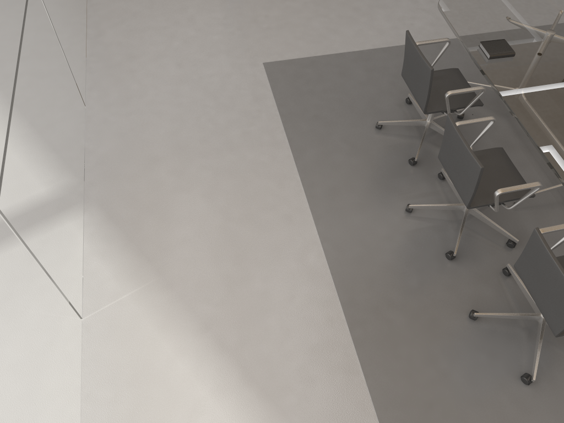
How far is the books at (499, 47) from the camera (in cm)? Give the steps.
Edges: (481, 50), (511, 47)
True size ≈ 20.1 cm
Size in pixels = √((511 − 481)² + (50 − 47)²) = 30 px
Focal length ≈ 490 px
Distance = focal length × true size ÷ size in pixels = 490 × 20.1 ÷ 30 = 328.3 cm
